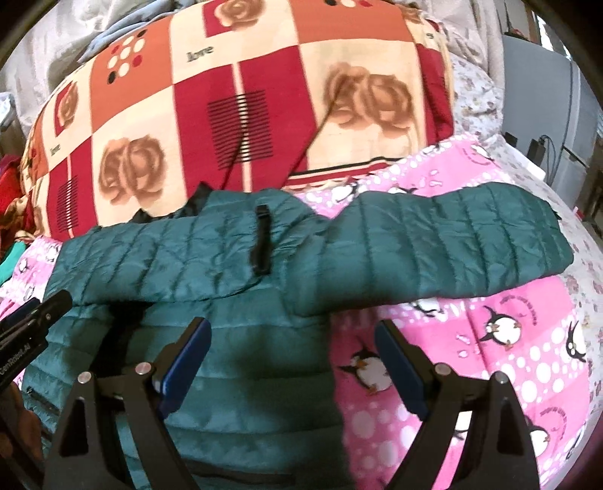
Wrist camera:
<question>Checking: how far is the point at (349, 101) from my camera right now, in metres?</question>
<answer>0.345 metres</answer>
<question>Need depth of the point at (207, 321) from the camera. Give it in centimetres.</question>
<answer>10.5 centimetres</answer>
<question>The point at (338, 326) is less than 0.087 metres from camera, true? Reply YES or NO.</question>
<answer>NO</answer>
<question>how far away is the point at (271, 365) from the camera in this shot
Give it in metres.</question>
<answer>0.167 metres</answer>
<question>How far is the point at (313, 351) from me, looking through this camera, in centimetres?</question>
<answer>17.3 centimetres</answer>
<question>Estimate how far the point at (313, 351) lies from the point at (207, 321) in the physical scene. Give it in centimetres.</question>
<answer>10.0 centimetres</answer>
